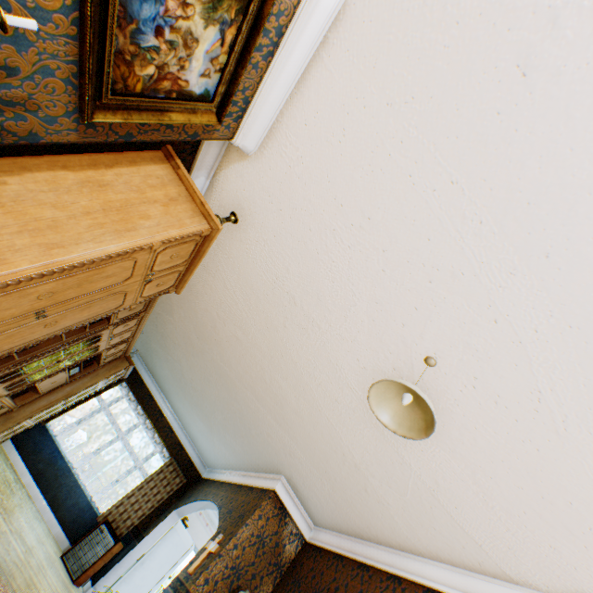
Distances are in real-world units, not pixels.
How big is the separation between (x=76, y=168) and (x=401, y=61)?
2.40 meters

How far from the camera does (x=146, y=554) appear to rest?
6.86m

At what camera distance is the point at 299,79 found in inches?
92.4

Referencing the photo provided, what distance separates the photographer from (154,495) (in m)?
7.51

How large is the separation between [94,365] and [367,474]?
5.84 m

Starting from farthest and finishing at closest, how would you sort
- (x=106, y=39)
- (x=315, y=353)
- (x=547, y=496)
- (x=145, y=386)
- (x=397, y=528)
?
(x=145, y=386), (x=397, y=528), (x=315, y=353), (x=547, y=496), (x=106, y=39)

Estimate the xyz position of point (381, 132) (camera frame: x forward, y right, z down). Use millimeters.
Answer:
(2109, 603, -1163)

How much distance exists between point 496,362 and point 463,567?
270 centimetres

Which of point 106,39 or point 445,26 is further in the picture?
point 445,26

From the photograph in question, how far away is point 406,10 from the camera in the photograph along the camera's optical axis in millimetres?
1765

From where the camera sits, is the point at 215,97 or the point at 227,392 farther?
the point at 227,392

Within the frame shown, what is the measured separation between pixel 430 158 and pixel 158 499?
30.5ft

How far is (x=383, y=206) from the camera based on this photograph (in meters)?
2.30

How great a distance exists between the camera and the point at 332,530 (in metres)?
4.92

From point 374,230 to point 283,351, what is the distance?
211 centimetres

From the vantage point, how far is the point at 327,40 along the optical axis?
2107 mm

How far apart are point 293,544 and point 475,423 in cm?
445

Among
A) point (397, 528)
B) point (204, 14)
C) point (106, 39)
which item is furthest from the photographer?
point (397, 528)

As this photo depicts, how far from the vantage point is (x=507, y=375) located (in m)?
2.18

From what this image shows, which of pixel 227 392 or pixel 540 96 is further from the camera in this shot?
pixel 227 392

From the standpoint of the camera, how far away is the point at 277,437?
16.2ft

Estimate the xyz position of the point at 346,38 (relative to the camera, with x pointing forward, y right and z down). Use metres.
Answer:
(2.02, 0.34, -1.76)

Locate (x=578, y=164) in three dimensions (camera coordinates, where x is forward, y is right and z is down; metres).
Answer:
(1.55, 1.47, -0.69)
